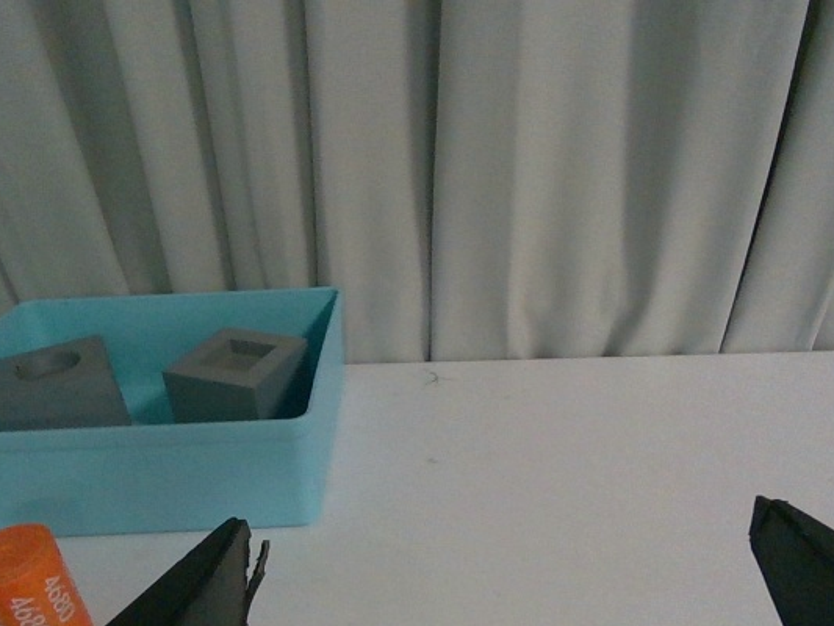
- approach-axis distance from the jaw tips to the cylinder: 159 mm.
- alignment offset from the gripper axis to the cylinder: Left by 229 mm, down by 204 mm.
